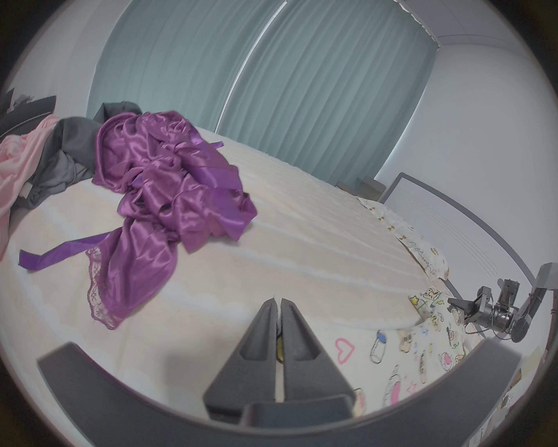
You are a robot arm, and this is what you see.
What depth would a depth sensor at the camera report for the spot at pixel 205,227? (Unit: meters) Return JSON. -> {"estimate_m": 0.145}
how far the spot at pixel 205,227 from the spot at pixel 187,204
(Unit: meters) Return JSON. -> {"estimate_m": 0.030}
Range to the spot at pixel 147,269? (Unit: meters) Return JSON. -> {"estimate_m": 0.096}
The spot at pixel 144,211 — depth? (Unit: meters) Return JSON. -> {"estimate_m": 0.116}
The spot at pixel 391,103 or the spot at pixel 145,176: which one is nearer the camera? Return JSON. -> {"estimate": "spot at pixel 145,176"}
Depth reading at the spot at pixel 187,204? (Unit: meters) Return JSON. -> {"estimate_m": 0.136}
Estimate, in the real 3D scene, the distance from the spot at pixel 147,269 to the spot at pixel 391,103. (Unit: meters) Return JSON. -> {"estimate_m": 1.937}
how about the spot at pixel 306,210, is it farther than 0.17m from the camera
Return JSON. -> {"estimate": true}
